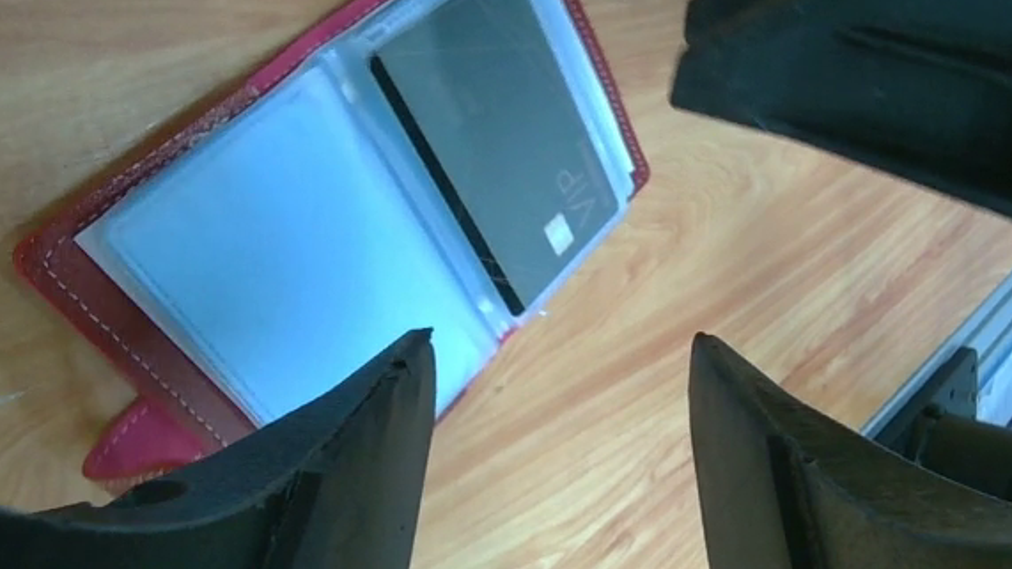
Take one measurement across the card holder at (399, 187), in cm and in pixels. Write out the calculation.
True span ≈ 9.6 cm
Edges: (239, 88), (456, 395)
Span in pixels = √((456 - 239)² + (395 - 88)²) = 376 px
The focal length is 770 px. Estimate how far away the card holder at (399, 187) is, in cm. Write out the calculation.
Depth = focal length × true span / span in pixels = 770 × 9.6 / 376 = 19.7 cm
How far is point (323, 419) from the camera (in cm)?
9.7
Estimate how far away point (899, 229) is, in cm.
43.9
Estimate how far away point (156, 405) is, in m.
0.161
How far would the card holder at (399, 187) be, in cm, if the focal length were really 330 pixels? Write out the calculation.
Depth = focal length × true span / span in pixels = 330 × 9.6 / 376 = 8.4 cm
